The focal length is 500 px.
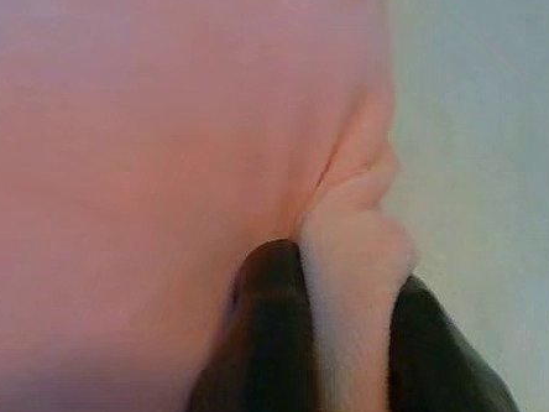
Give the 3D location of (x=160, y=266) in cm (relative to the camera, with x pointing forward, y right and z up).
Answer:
(8.9, -2.0, -1.1)

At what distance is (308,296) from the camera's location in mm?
75

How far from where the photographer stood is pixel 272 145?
0.320ft

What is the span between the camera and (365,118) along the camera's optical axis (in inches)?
4.12

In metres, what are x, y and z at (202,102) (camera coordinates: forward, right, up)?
(0.093, -0.013, 0.019)

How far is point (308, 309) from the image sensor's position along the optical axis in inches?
2.74

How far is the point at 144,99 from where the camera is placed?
8.9 cm

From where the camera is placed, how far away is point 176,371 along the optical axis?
8.0 centimetres

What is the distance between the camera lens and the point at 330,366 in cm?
6.5

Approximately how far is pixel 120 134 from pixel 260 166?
2.6 centimetres

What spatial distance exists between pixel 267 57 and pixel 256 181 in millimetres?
25

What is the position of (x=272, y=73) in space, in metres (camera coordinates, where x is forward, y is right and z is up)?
(0.101, 0.000, 0.026)

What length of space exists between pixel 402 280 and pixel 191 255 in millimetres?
39

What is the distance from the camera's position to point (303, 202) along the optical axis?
0.11m

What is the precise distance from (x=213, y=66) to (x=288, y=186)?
29mm

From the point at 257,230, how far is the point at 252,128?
0.068ft

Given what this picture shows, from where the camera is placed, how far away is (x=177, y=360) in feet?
0.27
